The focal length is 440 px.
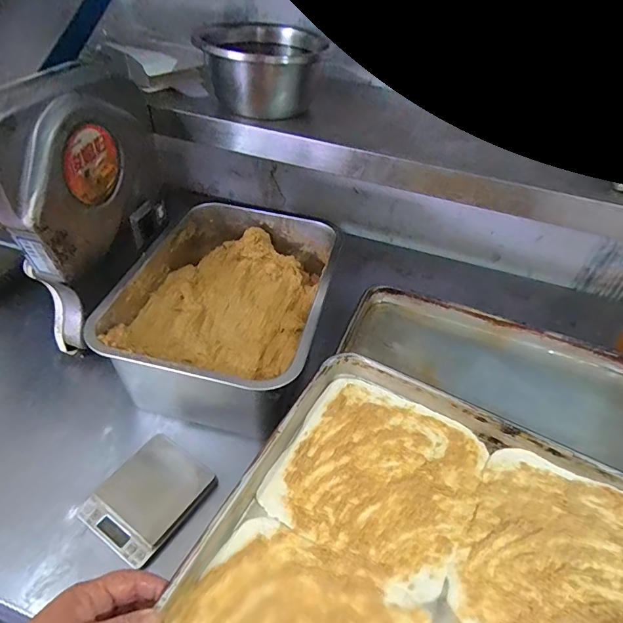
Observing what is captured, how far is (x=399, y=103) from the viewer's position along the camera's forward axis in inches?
28.25

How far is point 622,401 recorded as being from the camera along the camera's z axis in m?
0.58

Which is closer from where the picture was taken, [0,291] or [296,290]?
[296,290]

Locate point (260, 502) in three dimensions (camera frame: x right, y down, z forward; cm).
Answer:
(-4.9, 18.3, 42.4)

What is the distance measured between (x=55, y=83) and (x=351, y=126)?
383mm

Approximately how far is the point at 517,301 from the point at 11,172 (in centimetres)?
82.4

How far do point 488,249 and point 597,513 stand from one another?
0.60m

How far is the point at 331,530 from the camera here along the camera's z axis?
0.41m

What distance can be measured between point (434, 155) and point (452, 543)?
45.9cm

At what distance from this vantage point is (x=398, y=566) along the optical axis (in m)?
0.39

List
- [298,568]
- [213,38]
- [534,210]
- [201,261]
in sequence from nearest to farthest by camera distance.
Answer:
[298,568]
[534,210]
[213,38]
[201,261]

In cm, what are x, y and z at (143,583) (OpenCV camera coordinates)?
(-13.3, 21.6, 35.1)

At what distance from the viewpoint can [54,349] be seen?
66.2 cm

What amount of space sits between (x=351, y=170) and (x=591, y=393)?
435 mm

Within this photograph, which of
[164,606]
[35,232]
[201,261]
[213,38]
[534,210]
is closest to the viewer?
[164,606]

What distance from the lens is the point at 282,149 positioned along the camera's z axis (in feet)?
2.06

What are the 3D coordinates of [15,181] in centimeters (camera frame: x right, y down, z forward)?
(-31.7, -13.9, 47.4)

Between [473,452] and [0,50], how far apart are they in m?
0.84

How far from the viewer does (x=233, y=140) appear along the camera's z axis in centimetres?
65.7

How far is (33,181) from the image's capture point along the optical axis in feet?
1.58

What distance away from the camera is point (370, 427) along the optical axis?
0.49 meters

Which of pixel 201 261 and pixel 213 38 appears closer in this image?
pixel 213 38
